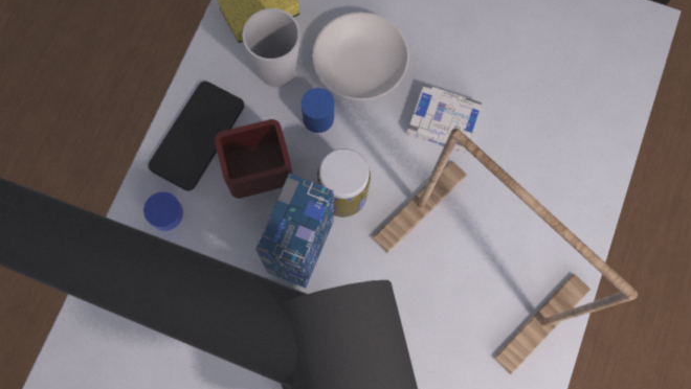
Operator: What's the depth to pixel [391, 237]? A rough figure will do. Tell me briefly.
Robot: The z-distance from the camera to pixel [391, 237] is 101 centimetres.
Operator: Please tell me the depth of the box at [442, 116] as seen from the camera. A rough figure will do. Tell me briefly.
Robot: The distance from the camera to the box at [442, 116] is 104 centimetres.
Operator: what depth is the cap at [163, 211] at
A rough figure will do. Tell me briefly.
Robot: From the viewpoint of this photo, the cap at [163, 211] is 100 centimetres away.
